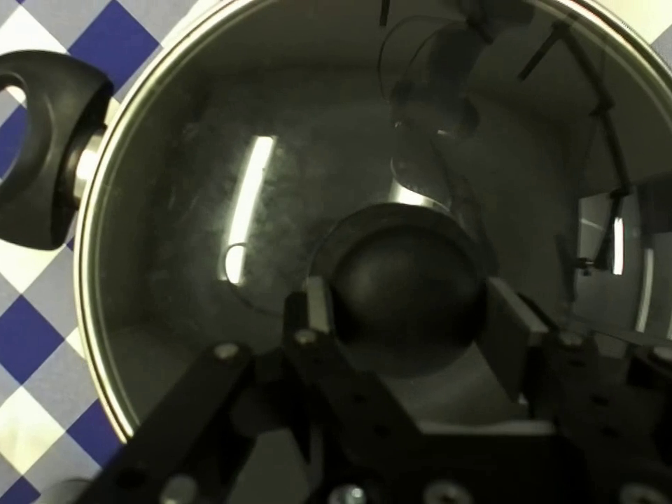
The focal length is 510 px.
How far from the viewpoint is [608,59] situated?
0.664 feet

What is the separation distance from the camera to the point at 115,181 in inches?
8.02

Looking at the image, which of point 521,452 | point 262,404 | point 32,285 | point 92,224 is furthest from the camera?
point 32,285

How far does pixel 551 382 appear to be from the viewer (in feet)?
0.349

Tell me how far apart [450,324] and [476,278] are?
1.7 cm

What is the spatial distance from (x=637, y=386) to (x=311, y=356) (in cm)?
7.5

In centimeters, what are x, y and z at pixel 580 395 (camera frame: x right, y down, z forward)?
(4.6, 2.7, 10.0)

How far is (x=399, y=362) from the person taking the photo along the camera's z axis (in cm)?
15.9

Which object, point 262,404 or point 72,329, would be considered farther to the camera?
point 72,329

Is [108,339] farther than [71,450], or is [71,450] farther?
[71,450]

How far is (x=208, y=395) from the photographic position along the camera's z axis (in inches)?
4.06

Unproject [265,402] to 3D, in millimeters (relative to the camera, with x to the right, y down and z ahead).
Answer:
(-16, 35, 117)

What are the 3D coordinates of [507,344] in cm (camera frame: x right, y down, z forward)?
(4.7, 2.5, 14.4)

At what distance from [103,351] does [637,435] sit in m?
0.187

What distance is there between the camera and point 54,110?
20.9cm

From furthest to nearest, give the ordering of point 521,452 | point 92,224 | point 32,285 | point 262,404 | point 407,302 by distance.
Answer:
point 32,285, point 92,224, point 407,302, point 262,404, point 521,452

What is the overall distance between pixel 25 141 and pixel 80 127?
0.024 m

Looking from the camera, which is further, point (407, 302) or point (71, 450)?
point (71, 450)

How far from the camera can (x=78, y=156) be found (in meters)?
0.214

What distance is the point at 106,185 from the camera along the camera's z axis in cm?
20.2

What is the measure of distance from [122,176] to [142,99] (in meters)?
0.032

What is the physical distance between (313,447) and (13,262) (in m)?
0.304

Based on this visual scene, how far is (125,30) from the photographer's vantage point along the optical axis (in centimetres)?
31.6
